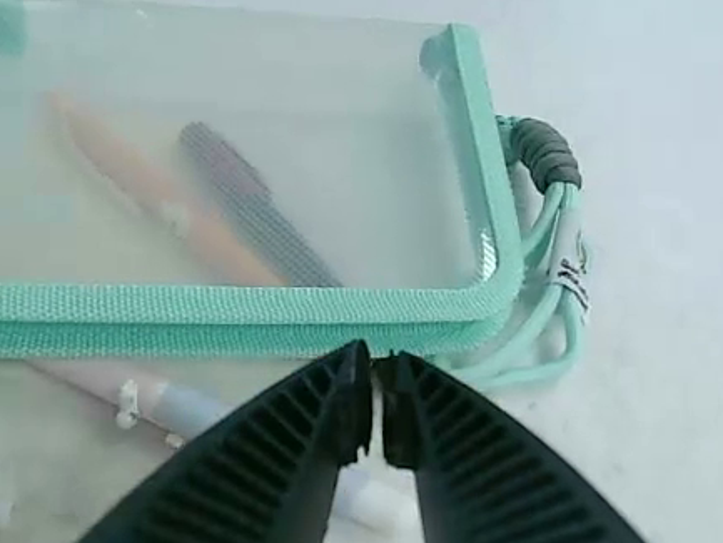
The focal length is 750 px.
### Can you tell how far the spot at pixel (177, 156) is from the camera?
258 millimetres

### Is the white pen at (147, 396) further back in the scene than the spot at pixel (301, 32)? (Y/N)
N

### Find the distance between the spot at pixel (406, 224) and the camera.
253 millimetres

### Find the distance between the spot at pixel (314, 256) and the camera.
240 millimetres

### Estimate the true distance between the spot at pixel (518, 151) and the white pen at (147, 396).
148 millimetres

### Tell me the distance between the spot at pixel (314, 256) and the spot at pixel (406, 224).
35 millimetres

### Has the spot at pixel (378, 71) got more than 500 millimetres of space between it and the camera? (Y/N)
N

